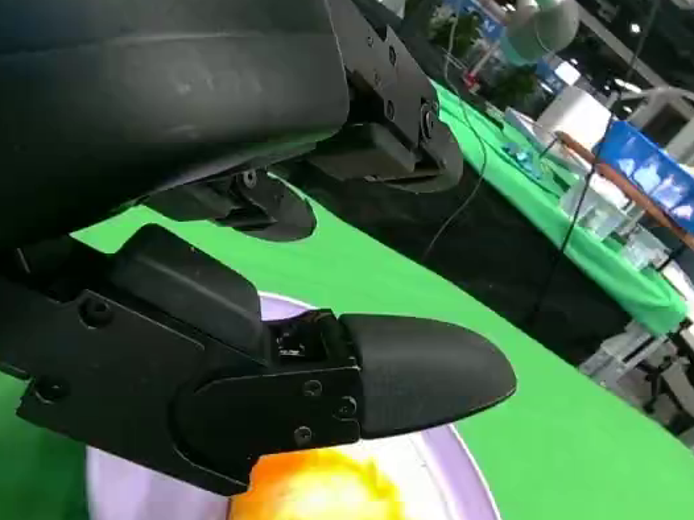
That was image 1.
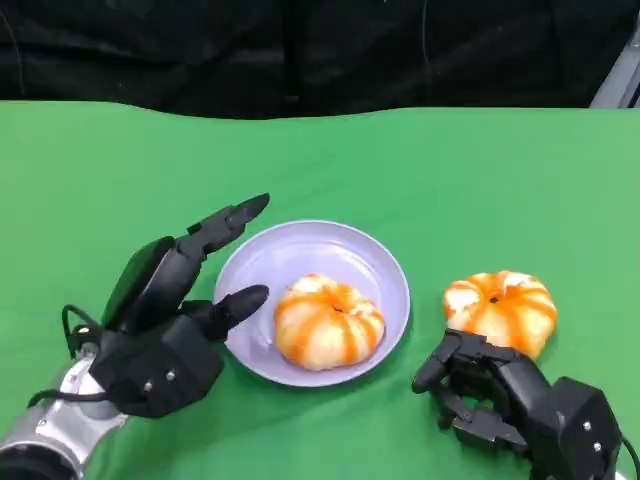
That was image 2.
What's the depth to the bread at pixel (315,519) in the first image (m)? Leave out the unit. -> 0.16
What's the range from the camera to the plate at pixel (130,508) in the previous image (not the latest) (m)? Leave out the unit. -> 0.17
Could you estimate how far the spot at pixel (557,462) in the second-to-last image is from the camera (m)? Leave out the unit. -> 0.38
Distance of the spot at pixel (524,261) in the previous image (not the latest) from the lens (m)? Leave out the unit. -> 0.85
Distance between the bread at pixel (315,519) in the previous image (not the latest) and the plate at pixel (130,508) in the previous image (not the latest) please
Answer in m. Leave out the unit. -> 0.06
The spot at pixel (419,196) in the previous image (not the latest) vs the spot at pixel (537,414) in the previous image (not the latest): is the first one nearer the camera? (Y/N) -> N
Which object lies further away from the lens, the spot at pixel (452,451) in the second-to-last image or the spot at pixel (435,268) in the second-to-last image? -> spot at pixel (435,268) in the second-to-last image
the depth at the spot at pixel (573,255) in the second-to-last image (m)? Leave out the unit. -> 0.83
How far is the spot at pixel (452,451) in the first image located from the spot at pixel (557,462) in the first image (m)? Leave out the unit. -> 0.14
